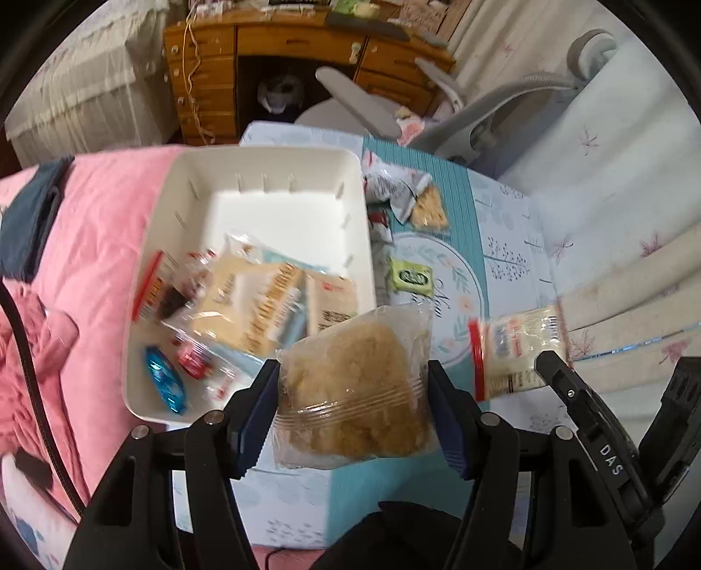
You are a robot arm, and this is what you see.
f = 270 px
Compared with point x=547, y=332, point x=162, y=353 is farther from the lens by 0.075m.
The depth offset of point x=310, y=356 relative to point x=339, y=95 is -0.315m.
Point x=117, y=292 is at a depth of 0.377m.
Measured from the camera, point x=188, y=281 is 0.280m away.
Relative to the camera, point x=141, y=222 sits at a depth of 0.420m.
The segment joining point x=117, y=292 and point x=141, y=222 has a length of 0.153m.
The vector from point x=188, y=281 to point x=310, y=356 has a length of 0.248m.
